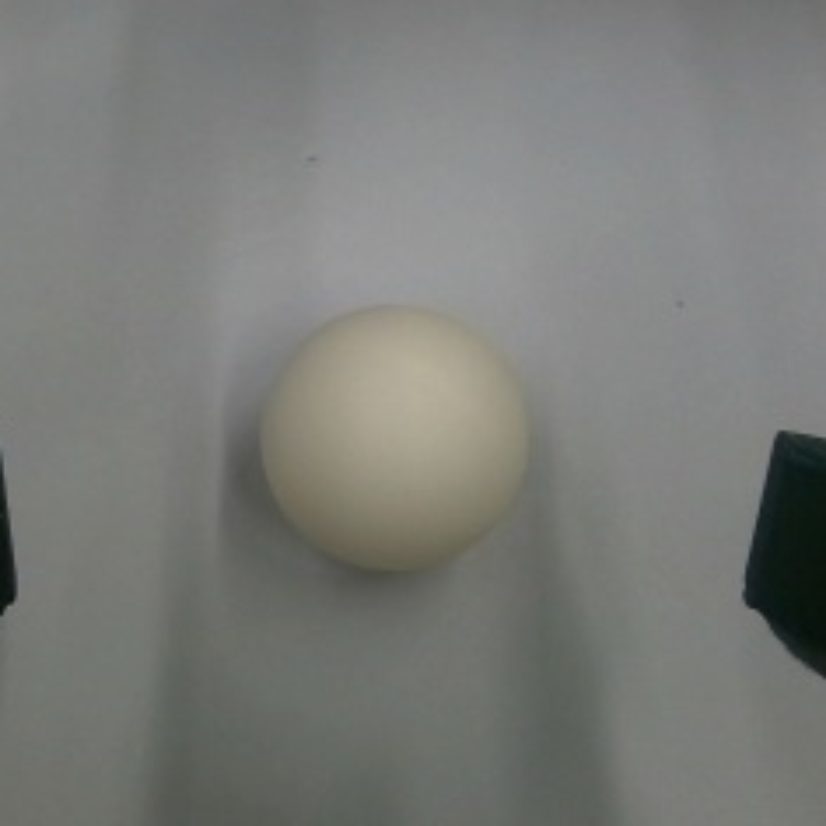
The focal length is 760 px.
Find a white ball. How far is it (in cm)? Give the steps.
Pixel: (397, 414)
Endpoints: (264, 439), (526, 439)
Size in the image = 526 − 264 = 262 px
Actual size ≈ 3.9 cm
Depth = focal length × actual size / size in the image = 760 × 3.9 / 262 = 11.3 cm
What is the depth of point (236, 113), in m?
0.16
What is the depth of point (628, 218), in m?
0.15
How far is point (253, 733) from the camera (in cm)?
12.2
